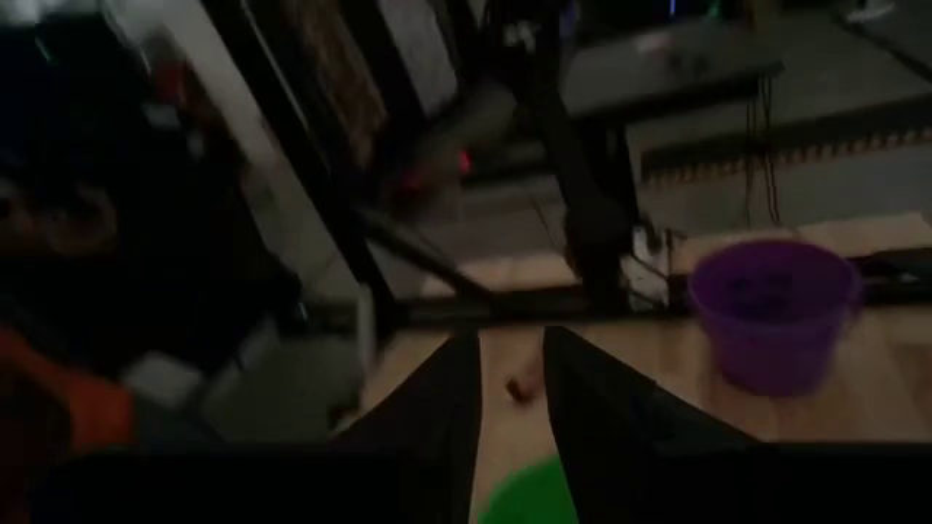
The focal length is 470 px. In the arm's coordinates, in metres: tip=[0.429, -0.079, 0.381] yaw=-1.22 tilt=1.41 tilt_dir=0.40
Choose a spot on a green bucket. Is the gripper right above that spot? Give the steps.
Green bucket: at (532, 499)
Going straight down, the gripper lands: below the image
Error right in the image: about -0.050 m
Error up in the image: about 0.143 m
Image right, in the arm's axes = (cos(yaw), sin(yaw)) = (cos(-1.22), sin(-1.22)) = (0.344, -0.939)
Image up, in the arm's axes = (-sin(yaw), cos(yaw)) = (0.939, 0.344)
Move = error right * image right + error up * image up = -0.050 * (0.344, -0.939) + 0.143 * (0.939, 0.344) = (0.117, 0.096) m
New position = tip + move = (0.429, -0.079) + (0.117, 0.096) = (0.546, 0.017) m
Distance to move = sqrt(0.117^2 + 0.096^2) = 0.151 m
Lined up (within 0.02 m)? 0.151 >= 0.02, so no
